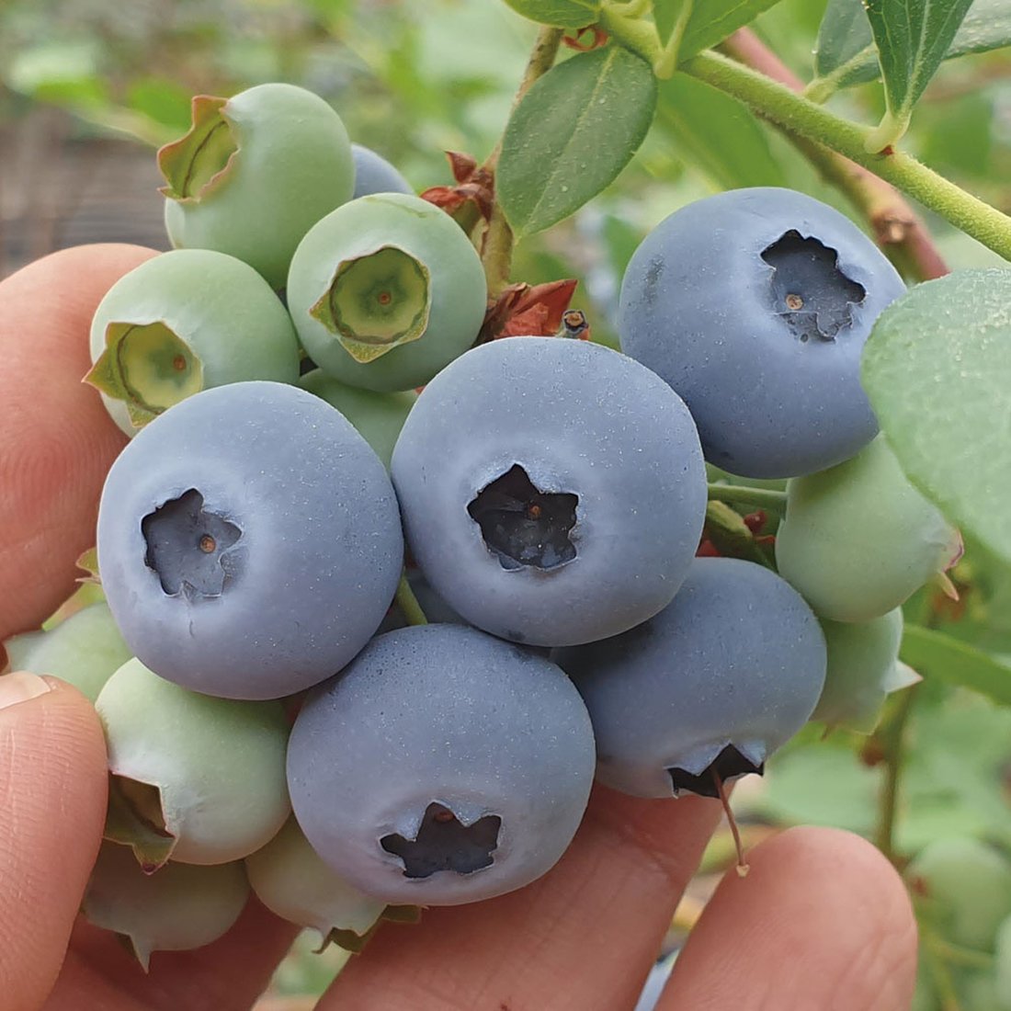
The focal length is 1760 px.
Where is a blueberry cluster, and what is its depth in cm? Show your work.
Location: (482, 516)
Edges: (22, 665), (865, 396)
Size in the image = sqrt((865 - 22)^2 + (665 - 396)^2) = 885 px
True size: about 6.1 cm
Depth = focal length * true size / size in the image = 1760 * 6.1 / 885 = 12.1 cm
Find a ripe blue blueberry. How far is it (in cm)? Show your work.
Location: (250, 543)
Edges: (225, 695), (271, 385)
Size in the image = sqrt((271 - 225)^2 + (695 - 385)^2) = 313 px
True size: about 2.0 cm
Depth = focal length * true size / size in the image = 1760 * 2.0 / 313 = 11.2 cm
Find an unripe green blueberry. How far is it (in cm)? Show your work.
Location: (190, 770)
Edges: (103, 689), (266, 841)
Size in the image = sqrt((266 - 103)^2 + (841 - 689)^2) = 223 px
True size: about 1.6 cm
Depth = focal length * true size / size in the image = 1760 * 1.6 / 223 = 12.6 cm
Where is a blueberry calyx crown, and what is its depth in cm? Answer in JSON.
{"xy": [445, 843], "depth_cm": 12.1}
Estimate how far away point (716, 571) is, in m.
0.129
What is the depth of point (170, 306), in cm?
12.7
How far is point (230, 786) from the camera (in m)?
0.122
